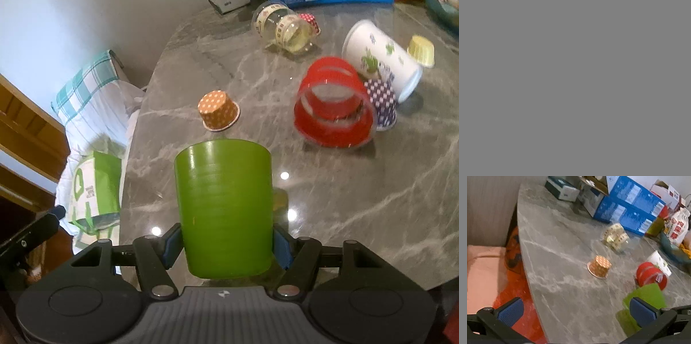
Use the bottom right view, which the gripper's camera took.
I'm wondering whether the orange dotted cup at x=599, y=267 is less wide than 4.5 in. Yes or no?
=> Yes
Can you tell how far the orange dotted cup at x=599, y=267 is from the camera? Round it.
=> I'd say 13 in.
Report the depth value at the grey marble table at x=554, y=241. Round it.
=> About 15 in.
